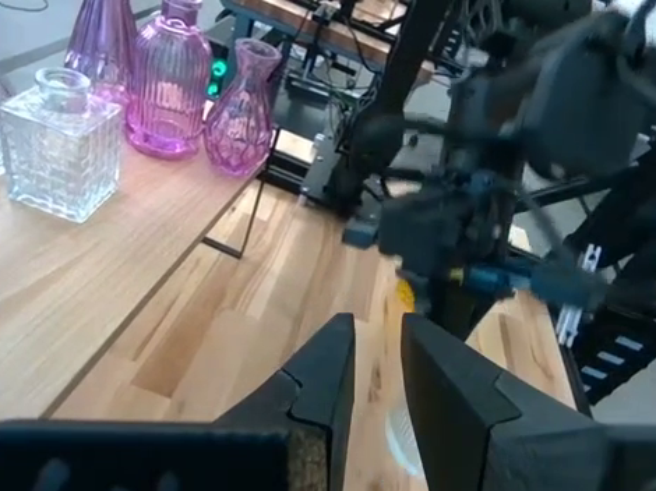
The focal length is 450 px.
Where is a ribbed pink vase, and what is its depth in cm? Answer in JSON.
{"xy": [173, 56], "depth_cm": 34.6}
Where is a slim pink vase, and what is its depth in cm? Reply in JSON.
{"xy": [105, 29], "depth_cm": 36.0}
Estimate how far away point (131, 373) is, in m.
0.396
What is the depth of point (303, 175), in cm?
71.1
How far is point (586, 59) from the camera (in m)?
0.211
